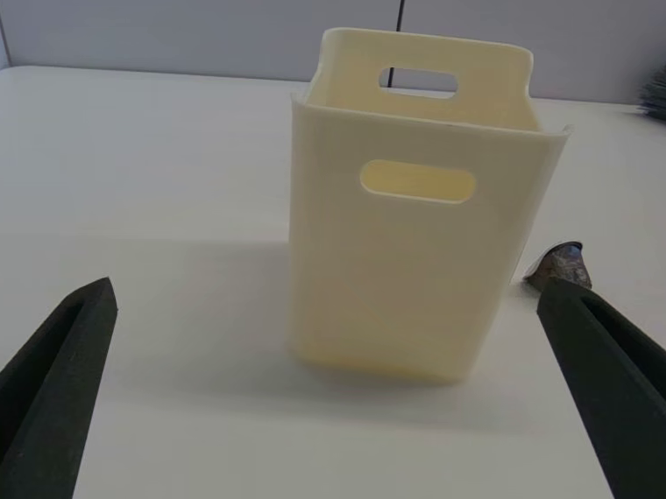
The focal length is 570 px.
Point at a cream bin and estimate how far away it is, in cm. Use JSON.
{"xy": [420, 261], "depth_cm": 22.7}
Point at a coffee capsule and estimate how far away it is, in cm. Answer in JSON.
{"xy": [562, 265], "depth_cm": 30.9}
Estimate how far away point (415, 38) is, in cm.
26.4
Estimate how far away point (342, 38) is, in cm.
26.5
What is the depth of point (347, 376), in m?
0.266
